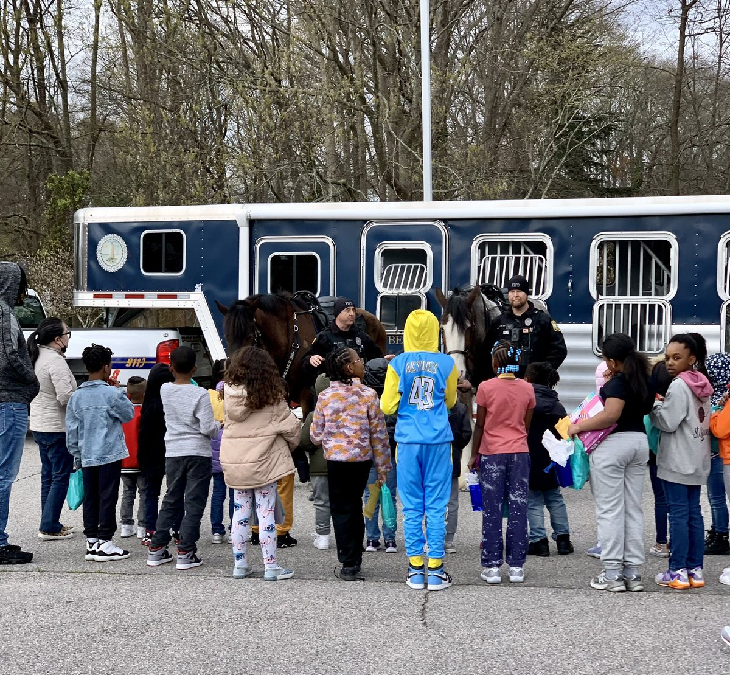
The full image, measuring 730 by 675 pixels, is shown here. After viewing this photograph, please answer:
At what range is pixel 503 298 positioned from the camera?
989 cm

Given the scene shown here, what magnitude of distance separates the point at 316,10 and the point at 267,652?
14.9 meters

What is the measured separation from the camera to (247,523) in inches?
244

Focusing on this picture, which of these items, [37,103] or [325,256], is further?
[37,103]

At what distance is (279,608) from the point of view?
5.52 metres

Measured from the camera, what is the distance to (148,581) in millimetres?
6168

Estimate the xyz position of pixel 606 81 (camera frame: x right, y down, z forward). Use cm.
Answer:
(556, -589, 2102)

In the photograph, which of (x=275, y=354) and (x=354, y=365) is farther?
(x=275, y=354)

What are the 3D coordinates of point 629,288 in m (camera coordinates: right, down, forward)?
(2.98, -0.55, 10.28)

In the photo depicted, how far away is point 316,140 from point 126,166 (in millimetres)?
8090

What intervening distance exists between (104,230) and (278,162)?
621 centimetres

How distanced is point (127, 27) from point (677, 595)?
1623 centimetres

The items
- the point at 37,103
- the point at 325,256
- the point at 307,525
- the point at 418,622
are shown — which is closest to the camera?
the point at 418,622

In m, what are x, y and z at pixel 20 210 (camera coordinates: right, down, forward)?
(-10.64, -3.94, 28.25)

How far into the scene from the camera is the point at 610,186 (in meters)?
26.6

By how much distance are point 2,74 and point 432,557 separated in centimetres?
2202

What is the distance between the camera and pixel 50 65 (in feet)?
86.0

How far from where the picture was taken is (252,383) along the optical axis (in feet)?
20.0

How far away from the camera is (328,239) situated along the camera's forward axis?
11.0 metres

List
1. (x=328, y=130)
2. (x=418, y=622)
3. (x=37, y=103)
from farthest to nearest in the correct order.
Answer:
1. (x=37, y=103)
2. (x=328, y=130)
3. (x=418, y=622)

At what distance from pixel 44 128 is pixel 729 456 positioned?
23699mm

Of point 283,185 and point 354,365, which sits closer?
point 354,365

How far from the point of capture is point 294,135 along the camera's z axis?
1744cm
